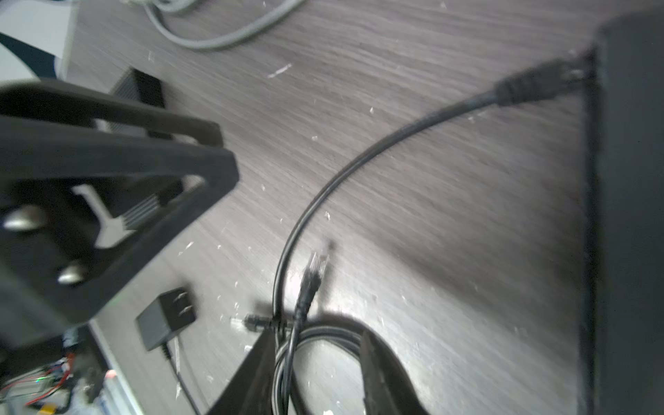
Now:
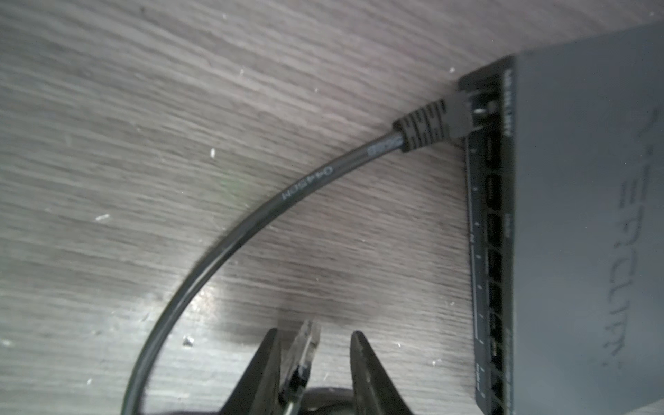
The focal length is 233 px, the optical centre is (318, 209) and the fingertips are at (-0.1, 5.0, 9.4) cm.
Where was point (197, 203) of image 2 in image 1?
[356, 136]
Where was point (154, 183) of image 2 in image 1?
[340, 123]
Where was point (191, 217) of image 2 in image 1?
[350, 143]
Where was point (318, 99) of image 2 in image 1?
[442, 80]
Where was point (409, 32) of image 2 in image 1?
[529, 31]
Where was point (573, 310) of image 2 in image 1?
out of view
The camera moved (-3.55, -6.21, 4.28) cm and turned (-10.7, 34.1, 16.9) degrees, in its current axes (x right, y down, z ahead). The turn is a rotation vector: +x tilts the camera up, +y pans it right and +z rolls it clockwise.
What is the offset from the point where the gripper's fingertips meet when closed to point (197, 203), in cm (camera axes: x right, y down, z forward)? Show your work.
In image 1: (356, 136)
Lens distortion: small
With the camera's turn undone = (356, 136) rotated by (10.7, -34.1, -16.9) degrees = (171, 85)
Parallax in y = 85 − 203 = -118 px
Pixels from centre = 85 − 209 = -124 px
Depth = (focal length × move down − pixels from centre × move ahead) ÷ parallax = (233 × (-6.21) − (-124) × 4.28) ÷ (-118) = (-1446.93 − (-530.72)) ÷ (-118) = -916.21 ÷ (-118) = 7.8 cm
Right of the camera = (x − centre x) × depth ÷ focal length = (197 − 318) × 7.8 ÷ 233 = -4.1 cm
Down from the camera = (y − centre y) × depth ÷ focal length = (203 − 209) × 7.8 ÷ 233 = -0.2 cm
Offset = (right, down, depth) − fingertips = (-4.1, -0.2, 7.8) − (-0.1, 5.0, 9.4) = (-4.0, -5.2, -1.6) cm
Between the fingers? no
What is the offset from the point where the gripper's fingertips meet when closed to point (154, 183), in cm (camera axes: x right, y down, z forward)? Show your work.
In image 1: (340, 123)
Lens distortion: small, but non-square pixels can throw off triangulation
Depth by eye ≈ 8.0 cm
Right of the camera = (x − centre x) × depth ÷ focal length = (154 − 318) × 8.0 ÷ 233 = -5.6 cm
Down from the camera = (y − centre y) × depth ÷ focal length = (183 − 209) × 8.0 ÷ 233 = -0.9 cm
Offset = (right, down, depth) − fingertips = (-5.6, -0.9, 8.0) − (-0.1, 5.0, 9.4) = (-5.5, -5.9, -1.4) cm
Between the fingers? no
